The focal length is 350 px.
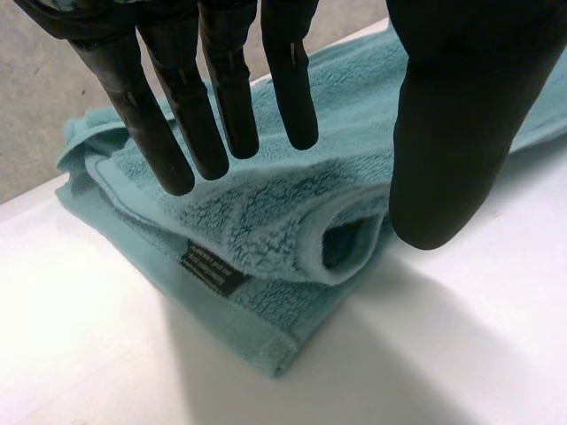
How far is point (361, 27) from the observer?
753mm

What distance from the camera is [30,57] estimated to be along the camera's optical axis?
1.708 ft

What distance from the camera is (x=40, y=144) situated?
56.2cm

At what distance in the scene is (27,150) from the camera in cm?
55.7

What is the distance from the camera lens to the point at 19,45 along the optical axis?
1.676ft

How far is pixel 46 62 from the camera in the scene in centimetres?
53.1

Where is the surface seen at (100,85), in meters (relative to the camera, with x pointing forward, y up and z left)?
(0.572, 0.216, 0.305)

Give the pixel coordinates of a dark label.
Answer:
(213,268)

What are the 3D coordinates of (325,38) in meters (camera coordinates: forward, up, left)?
(0.723, 0.370, -0.086)

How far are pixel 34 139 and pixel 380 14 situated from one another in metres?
0.725

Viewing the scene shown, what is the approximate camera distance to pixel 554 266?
17.9cm

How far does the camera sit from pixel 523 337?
0.156m
